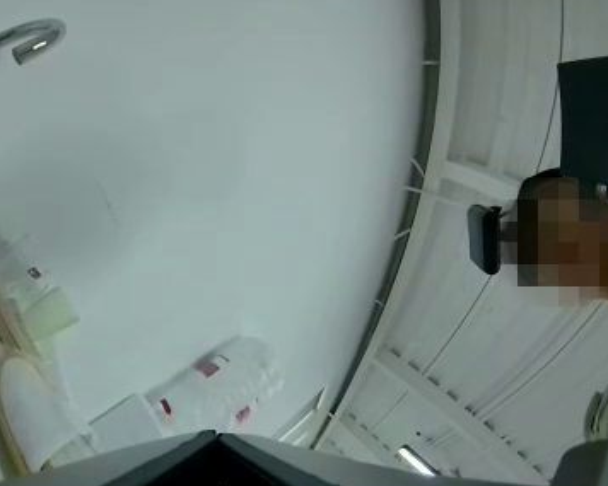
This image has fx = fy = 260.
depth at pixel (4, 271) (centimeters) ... 23.3
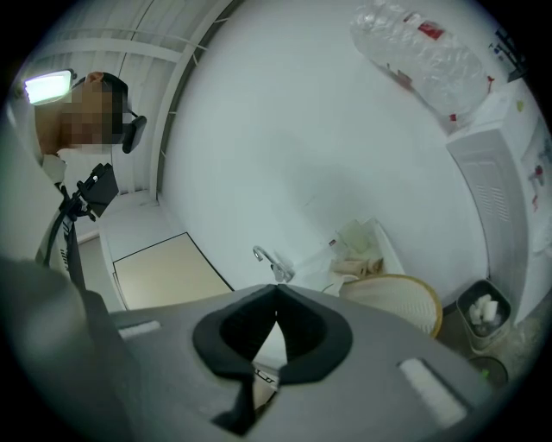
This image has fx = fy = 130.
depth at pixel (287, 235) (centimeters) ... 65.7
